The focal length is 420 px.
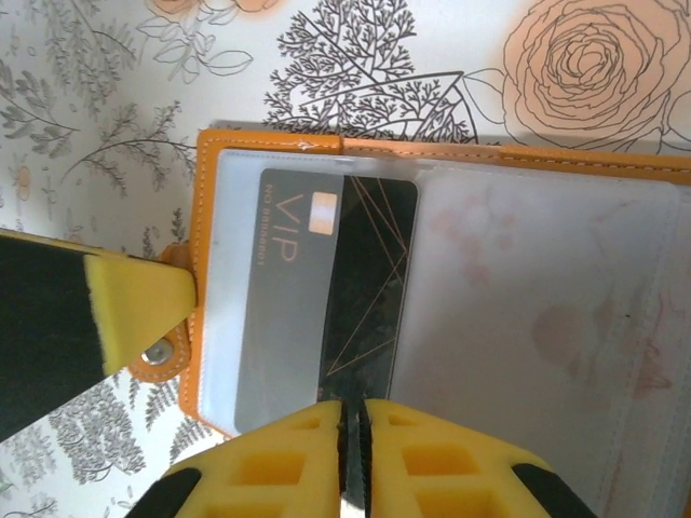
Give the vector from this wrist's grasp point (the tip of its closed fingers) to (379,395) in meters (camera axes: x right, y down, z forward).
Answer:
(0.007, 0.000, 0.017)

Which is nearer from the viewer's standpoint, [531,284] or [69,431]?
[531,284]

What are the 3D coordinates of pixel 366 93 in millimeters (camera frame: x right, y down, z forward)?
(5, -47, 120)

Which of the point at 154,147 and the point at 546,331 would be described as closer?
the point at 546,331

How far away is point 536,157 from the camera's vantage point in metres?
0.10

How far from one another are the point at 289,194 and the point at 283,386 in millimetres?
58

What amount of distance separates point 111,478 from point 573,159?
0.22 meters

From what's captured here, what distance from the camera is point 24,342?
0.11 m

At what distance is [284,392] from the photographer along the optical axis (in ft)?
0.42

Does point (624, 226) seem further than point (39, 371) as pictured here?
No

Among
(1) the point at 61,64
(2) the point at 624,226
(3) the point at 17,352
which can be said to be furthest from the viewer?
(1) the point at 61,64

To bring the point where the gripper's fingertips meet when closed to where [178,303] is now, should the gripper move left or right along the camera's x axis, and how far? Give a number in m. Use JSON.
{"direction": "left", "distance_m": 0.058}

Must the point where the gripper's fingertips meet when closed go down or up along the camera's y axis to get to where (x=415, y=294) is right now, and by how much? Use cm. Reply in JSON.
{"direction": "up", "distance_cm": 2.7}

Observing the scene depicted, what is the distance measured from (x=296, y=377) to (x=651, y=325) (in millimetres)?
89

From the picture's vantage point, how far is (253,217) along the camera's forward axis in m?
0.13

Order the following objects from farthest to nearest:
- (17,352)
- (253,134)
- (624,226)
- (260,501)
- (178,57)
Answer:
(178,57)
(253,134)
(17,352)
(624,226)
(260,501)

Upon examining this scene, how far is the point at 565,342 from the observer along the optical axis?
0.09m

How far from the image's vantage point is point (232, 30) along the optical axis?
0.14m

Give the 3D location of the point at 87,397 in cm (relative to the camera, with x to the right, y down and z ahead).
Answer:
(-12.2, 6.5, 19.5)

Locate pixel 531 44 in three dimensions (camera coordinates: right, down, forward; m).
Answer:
(0.043, -0.050, 0.098)

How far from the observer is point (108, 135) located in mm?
179

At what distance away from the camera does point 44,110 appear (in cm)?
20.2

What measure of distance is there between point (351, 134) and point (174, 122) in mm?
77

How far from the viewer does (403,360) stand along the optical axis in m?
0.11

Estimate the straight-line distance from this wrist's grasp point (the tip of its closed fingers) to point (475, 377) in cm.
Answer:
3.0

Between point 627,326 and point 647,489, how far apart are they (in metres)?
0.03

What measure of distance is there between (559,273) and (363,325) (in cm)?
4.9
